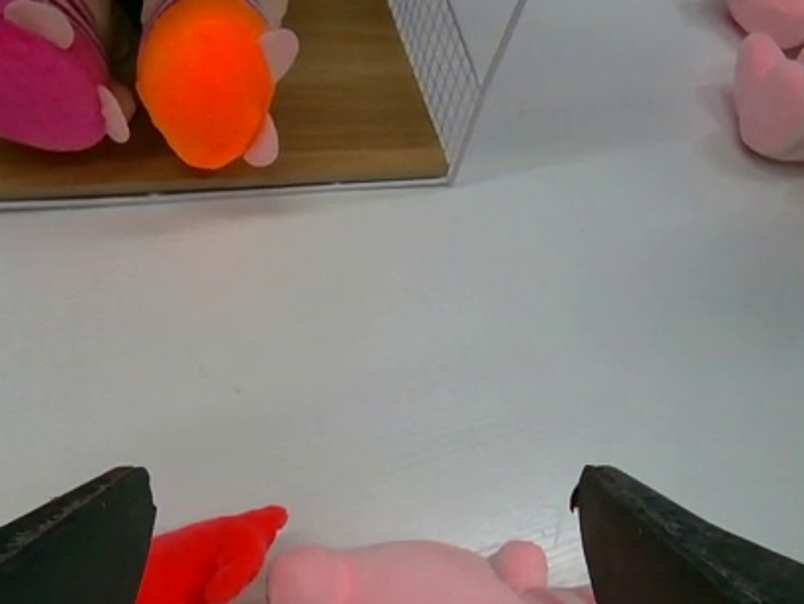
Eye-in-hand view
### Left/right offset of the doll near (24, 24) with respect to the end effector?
left: 162mm

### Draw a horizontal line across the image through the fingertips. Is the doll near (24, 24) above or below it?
above

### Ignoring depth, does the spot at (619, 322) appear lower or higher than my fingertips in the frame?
higher

